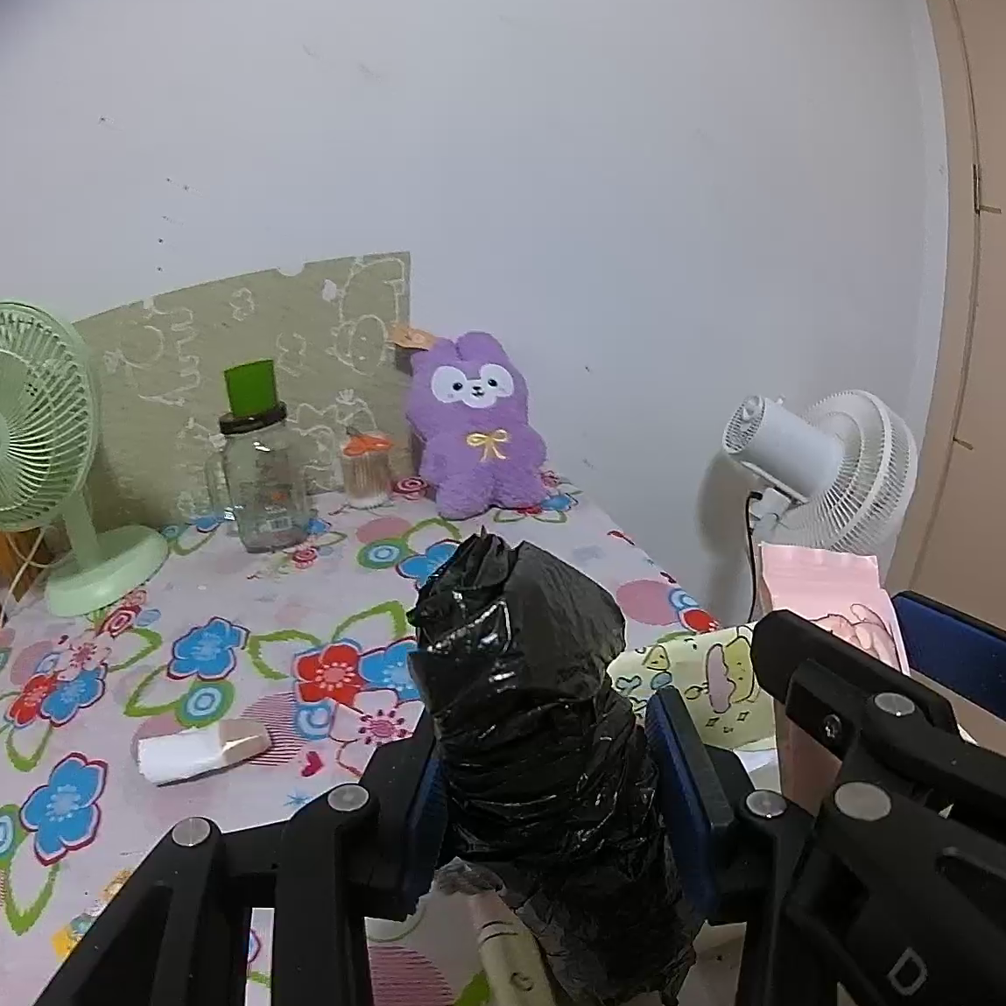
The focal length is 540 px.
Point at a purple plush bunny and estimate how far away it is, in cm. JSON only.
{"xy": [466, 406], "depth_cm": 54.6}
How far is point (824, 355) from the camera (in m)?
0.82
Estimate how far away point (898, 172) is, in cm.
68.1
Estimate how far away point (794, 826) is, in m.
0.06
